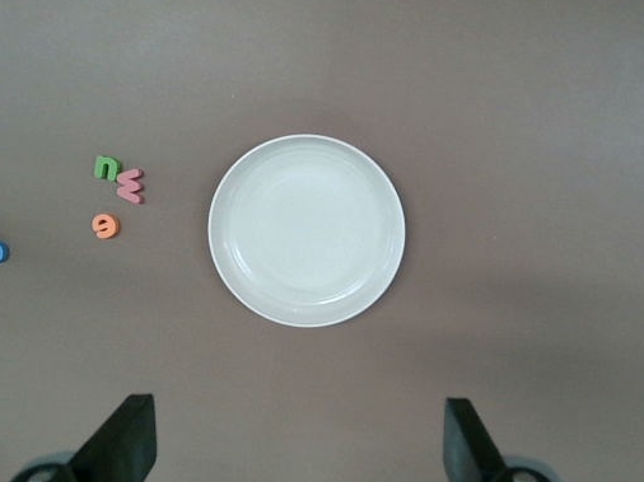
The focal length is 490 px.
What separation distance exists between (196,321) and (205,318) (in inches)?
0.43

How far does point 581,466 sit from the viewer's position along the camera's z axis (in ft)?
1.82

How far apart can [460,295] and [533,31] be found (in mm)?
276

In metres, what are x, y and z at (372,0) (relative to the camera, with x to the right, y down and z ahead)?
(0.049, -0.234, 0.470)

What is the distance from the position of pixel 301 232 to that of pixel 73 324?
0.29m

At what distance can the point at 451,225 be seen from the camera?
511 mm

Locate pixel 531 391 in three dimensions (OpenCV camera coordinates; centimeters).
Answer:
(23.3, 16.7, 54.2)

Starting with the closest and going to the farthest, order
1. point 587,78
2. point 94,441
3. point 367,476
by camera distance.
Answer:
point 94,441, point 587,78, point 367,476

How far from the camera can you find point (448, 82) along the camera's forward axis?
0.48m

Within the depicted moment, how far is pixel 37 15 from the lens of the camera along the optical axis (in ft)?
1.63

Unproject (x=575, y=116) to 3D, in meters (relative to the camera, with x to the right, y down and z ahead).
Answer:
(0.253, -0.125, 0.478)

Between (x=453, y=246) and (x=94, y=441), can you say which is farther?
(x=453, y=246)

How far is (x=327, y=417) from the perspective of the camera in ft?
1.86

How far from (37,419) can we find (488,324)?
21.19 inches

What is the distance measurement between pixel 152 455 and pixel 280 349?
40.3 centimetres

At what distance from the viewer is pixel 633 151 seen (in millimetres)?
481

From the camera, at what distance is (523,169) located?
0.49m

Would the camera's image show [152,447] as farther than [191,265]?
No

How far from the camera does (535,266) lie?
51.3 centimetres

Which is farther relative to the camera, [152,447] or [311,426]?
[311,426]

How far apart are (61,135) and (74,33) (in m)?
0.10

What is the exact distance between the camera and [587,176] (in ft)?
1.61

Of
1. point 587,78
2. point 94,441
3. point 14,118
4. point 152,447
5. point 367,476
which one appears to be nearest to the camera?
point 94,441
